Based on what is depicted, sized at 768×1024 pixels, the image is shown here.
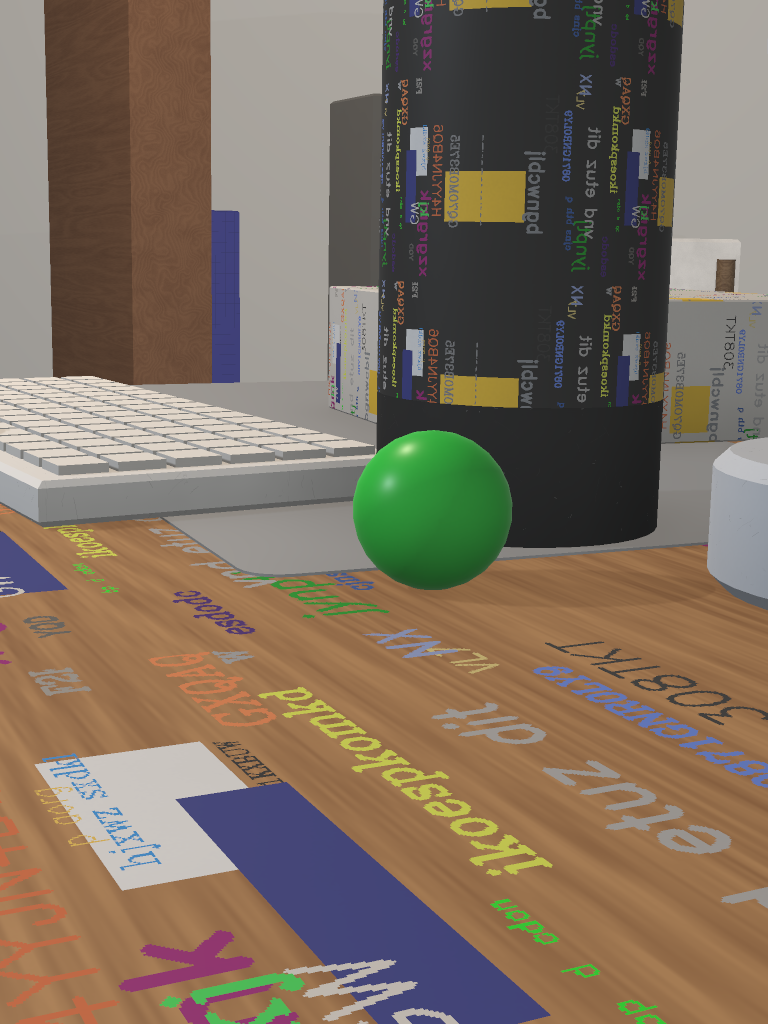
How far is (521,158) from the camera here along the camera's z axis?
395mm

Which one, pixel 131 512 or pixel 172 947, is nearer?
pixel 172 947

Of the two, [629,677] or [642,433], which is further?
[642,433]

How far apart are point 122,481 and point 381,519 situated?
0.122 meters

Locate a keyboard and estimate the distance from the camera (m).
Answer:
[156, 455], 0.463 m

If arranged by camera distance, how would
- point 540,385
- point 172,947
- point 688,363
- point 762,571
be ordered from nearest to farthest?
point 172,947
point 762,571
point 540,385
point 688,363

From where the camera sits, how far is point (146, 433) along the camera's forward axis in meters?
0.516

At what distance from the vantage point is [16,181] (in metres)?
4.205

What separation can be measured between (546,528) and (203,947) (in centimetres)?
25.0

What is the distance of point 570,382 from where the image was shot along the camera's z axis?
0.406 meters

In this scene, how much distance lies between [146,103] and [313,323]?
1.591m

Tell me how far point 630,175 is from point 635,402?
0.064 m

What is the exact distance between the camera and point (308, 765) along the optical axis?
24.0 cm

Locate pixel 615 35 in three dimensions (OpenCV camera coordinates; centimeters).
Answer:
(6.3, -12.9, 39.3)

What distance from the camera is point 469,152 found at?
0.398 meters

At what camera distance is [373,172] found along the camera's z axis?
7.160 feet

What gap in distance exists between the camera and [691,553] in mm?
414

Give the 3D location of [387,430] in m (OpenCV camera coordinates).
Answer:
(0.001, -0.024, 0.435)
